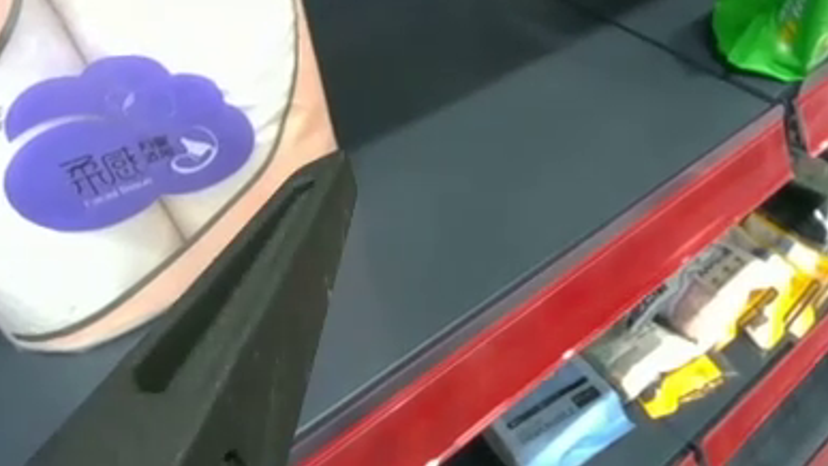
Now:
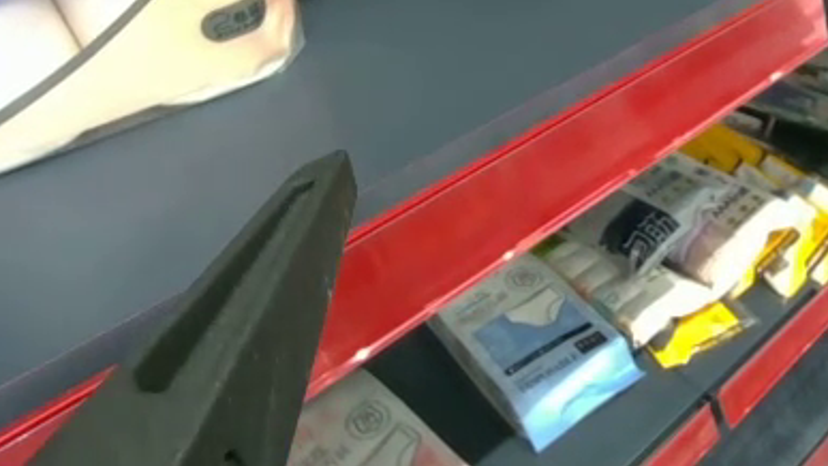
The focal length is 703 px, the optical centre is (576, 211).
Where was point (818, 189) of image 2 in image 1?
[796, 247]
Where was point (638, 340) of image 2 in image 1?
[629, 394]
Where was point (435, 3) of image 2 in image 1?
[457, 157]
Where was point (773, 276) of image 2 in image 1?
[754, 330]
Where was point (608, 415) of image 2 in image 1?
[602, 463]
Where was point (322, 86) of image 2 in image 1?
[367, 248]
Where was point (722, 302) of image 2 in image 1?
[706, 355]
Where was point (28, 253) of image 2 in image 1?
hidden
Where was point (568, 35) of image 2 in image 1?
[568, 196]
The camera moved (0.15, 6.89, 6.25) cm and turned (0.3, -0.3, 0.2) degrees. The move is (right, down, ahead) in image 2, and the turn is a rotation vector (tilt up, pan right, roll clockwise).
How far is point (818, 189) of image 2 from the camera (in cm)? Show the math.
In image 1: (796, 247)
Lens distortion: small
With the camera's turn undone = (796, 247) rotated by (-0.3, 0.3, -0.2) degrees = (800, 250)
Shift in y = 250 - 189 = 61 px
Pixels from centre = 250 - 211 = 39 px
Depth = (focal length × move down - pixels from centre × move ahead) / shift = (703 × 6.89 - 39 × 6.25) / 61 = (4843.67 - 243.75) / 61 = 4599.92 / 61 = 75.4 cm
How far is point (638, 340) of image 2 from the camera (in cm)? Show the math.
In image 1: (629, 394)
Lens distortion: small
With the camera's turn undone = (629, 394) rotated by (-0.3, 0.3, -0.2) degrees = (633, 398)
Shift in y = 398 - 340 = 58 px
Pixels from centre = 398 - 211 = 187 px
Depth = (focal length × move down - pixels from centre × move ahead) / shift = (703 × 6.89 - 187 × 6.25) / 58 = (4843.67 - 1168.75) / 58 = 3674.92 / 58 = 63.4 cm
